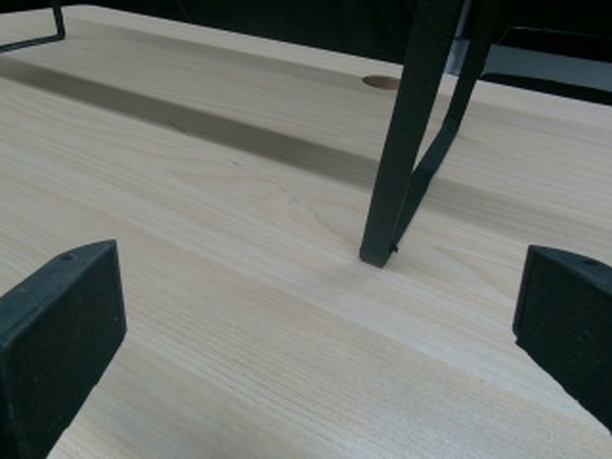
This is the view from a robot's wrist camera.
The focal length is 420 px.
Prompt: Measure the straight-line distance from pixel <197, 178> to the shelf leg at pixel <394, 173>. (Use 'n/a' if it's out of view.)
Response: That's roughly 17.1 centimetres.

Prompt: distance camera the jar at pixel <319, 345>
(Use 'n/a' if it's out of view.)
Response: n/a

Prompt: What is the depth value of pixel <136, 268>?
Response: Its depth is about 24.7 centimetres.

